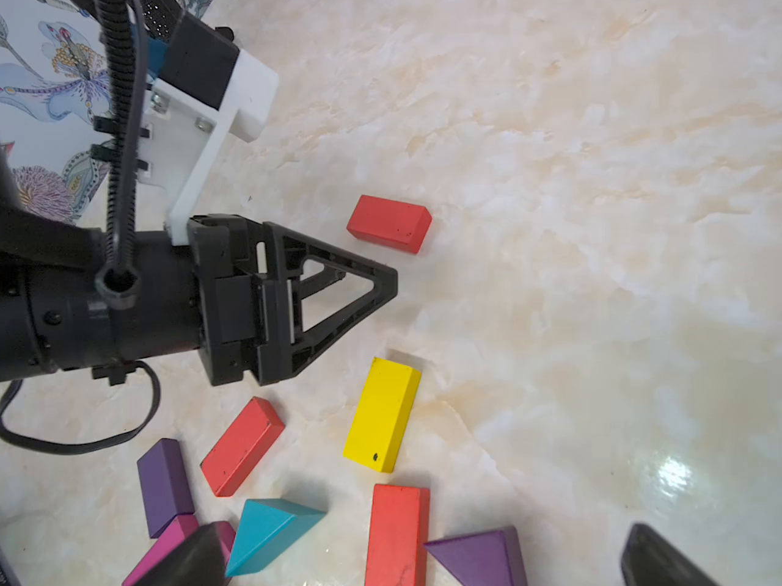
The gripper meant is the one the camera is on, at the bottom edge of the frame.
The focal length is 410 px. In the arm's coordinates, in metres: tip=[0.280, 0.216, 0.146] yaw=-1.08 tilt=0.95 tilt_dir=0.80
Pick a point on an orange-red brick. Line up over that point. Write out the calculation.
Orange-red brick: at (398, 553)
Spot straight below the gripper: (529, 536)
Gap right in the image ≈ -0.066 m
Gap up in the image ≈ -0.009 m
Image right, in the arm's axes = (cos(yaw), sin(yaw)) = (cos(-1.08), sin(-1.08)) = (0.471, -0.882)
Image up, in the arm's axes = (-sin(yaw), cos(yaw)) = (0.882, 0.471)
Move = gap right * image right + gap up * image up = -0.066 * (0.471, -0.882) + (-0.009) * (0.882, 0.471) = (-0.039, 0.054) m
New position = tip + move = (0.280, 0.216) + (-0.039, 0.054) = (0.241, 0.270) m
Distance to move = sqrt((-0.039)^2 + 0.054^2) = 0.067 m
Lined up before moving (within 0.02 m)? 0.067 >= 0.02, so no
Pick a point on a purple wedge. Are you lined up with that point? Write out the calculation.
Purple wedge: at (489, 571)
Spot straight below the gripper: (529, 536)
Gap right in the image ≈ -0.014 m
Gap up in the image ≈ -0.013 m
Image right, in the arm's axes = (cos(yaw), sin(yaw)) = (cos(-1.08), sin(-1.08)) = (0.471, -0.882)
Image up, in the arm's axes = (-sin(yaw), cos(yaw)) = (0.882, 0.471)
Move = gap right * image right + gap up * image up = -0.014 * (0.471, -0.882) + (-0.013) * (0.882, 0.471) = (-0.018, 0.006) m
New position = tip + move = (0.280, 0.216) + (-0.018, 0.006) = (0.262, 0.222) m
Distance to move = sqrt((-0.018)^2 + 0.006^2) = 0.019 m
Lined up (within 0.02 m)? 0.019 < 0.02, so yes
